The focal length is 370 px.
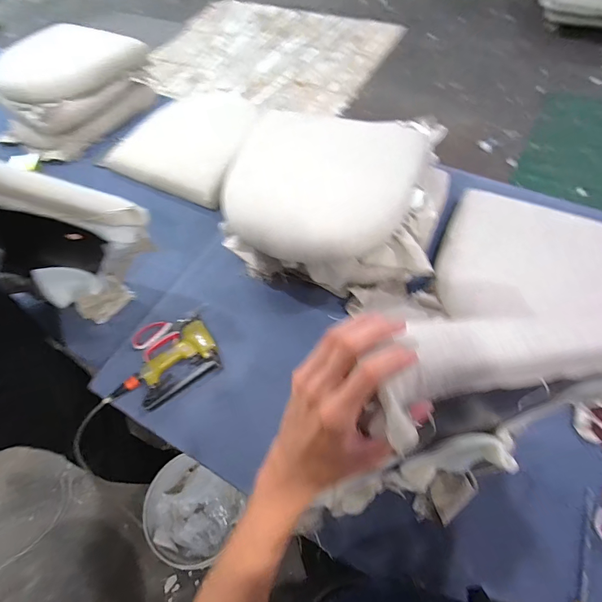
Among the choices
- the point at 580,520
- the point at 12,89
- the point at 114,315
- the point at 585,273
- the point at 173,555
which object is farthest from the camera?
the point at 12,89

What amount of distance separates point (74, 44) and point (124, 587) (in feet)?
6.180

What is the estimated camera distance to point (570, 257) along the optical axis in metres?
0.835

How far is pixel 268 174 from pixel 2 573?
1.709 m

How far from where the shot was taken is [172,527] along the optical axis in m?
1.102

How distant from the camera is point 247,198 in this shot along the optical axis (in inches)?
31.62

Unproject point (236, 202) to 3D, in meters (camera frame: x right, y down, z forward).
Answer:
(-0.141, -0.217, 0.806)

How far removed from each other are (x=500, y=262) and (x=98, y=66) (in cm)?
144.8

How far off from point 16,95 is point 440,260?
150.9 centimetres

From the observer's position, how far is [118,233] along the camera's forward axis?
27.56 inches

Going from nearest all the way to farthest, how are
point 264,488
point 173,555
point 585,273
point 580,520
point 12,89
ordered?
point 264,488, point 580,520, point 585,273, point 173,555, point 12,89

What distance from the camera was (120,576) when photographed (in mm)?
1295

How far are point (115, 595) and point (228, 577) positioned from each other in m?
1.383

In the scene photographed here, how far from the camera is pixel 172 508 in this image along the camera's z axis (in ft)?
3.729

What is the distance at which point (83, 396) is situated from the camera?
0.974 metres

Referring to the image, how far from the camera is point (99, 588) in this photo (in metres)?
1.306

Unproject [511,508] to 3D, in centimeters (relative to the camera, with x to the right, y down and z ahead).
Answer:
(38.8, 38.1, 67.2)

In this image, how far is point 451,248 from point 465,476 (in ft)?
1.664

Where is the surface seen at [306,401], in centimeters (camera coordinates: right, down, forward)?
(0.4, 7.8, 28.3)

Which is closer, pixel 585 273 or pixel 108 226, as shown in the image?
pixel 108 226

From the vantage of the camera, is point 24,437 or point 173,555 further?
point 173,555

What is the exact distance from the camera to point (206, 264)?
3.303 feet

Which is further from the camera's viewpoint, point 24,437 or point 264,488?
point 24,437
